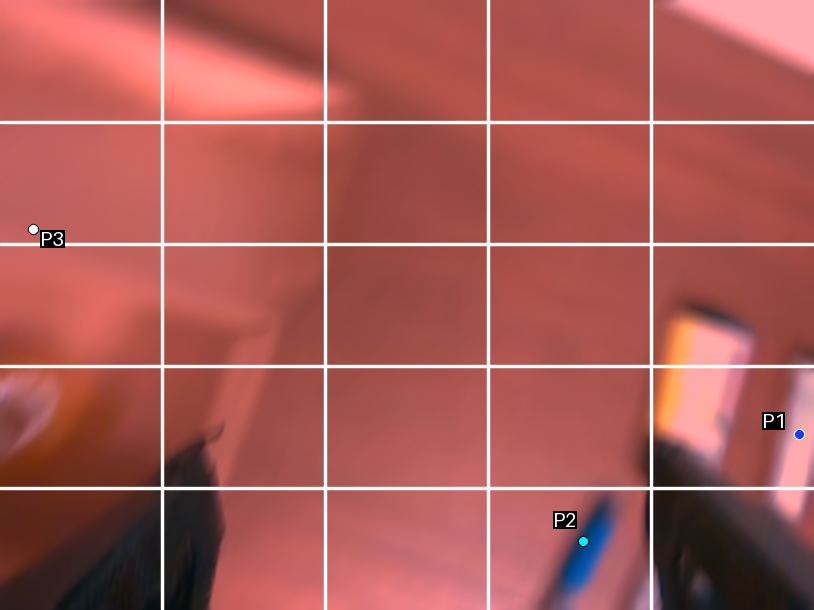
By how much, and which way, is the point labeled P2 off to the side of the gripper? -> 0.084 meters right
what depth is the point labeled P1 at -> roughly 0.448 meters
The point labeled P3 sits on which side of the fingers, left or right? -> left
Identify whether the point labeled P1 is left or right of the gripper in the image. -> right
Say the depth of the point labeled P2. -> roughly 0.404 meters
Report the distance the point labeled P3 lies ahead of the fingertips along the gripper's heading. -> roughly 0.242 meters
